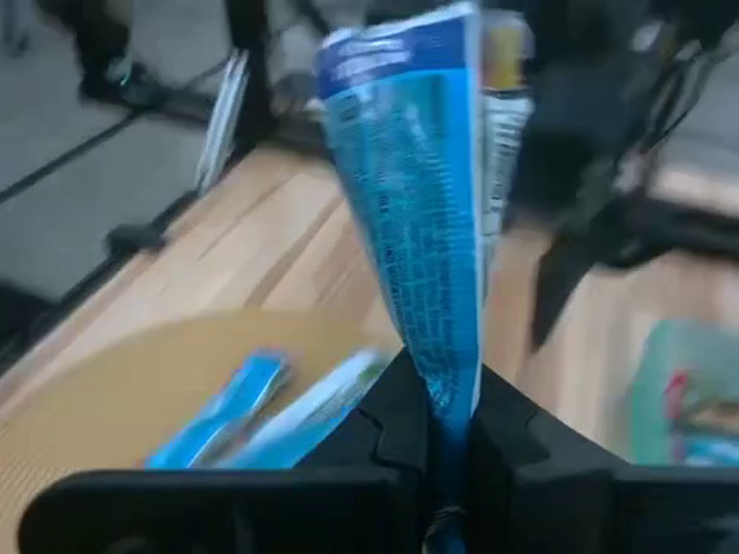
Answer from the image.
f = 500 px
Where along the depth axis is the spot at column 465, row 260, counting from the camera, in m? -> Depth: 0.078 meters.
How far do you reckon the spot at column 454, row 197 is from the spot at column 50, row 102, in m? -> About 2.894 meters, straight-line.
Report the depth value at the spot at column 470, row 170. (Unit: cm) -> I'd estimate 7.6 centimeters.
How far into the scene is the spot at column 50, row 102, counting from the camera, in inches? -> The spot at column 50, row 102 sits about 94.2 inches away.
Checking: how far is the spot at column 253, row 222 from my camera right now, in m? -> Estimated at 0.524 meters.
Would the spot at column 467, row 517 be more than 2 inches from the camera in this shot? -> yep
